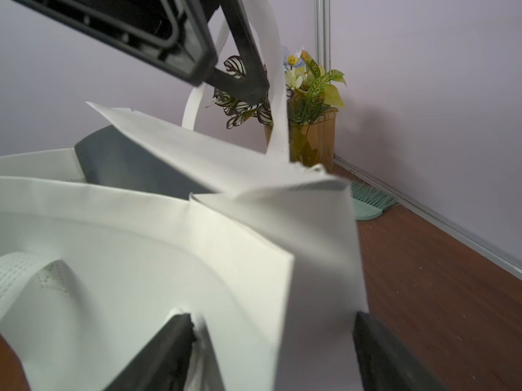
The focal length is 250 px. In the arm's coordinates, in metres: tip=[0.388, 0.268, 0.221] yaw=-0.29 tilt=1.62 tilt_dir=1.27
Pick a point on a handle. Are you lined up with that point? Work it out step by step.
Handle: pixel (277, 90)
Where the gripper would land, going straight down: below the picture
Gap right in the picture ≈ 0.019 m
Gap up in the picture ≈ 0.098 m
Picture right, in the arm's axes = (cos(yaw), sin(yaw)) = (cos(-0.29), sin(-0.29)) = (0.958, -0.286)
Picture up, in the arm's axes = (-sin(yaw), cos(yaw)) = (0.286, 0.958)
Move = gap right · picture right + gap up · picture up = 0.019 · (0.958, -0.286) + 0.098 · (0.286, 0.958) = (0.046, 0.088) m
Goal = tip + move = (0.388, 0.268) + (0.046, 0.088) = (0.434, 0.356) m
Distance to move = √(0.046² + 0.088²) = 0.099 m
Lined up (within 0.02 m)? 0.099 ≥ 0.02, so no
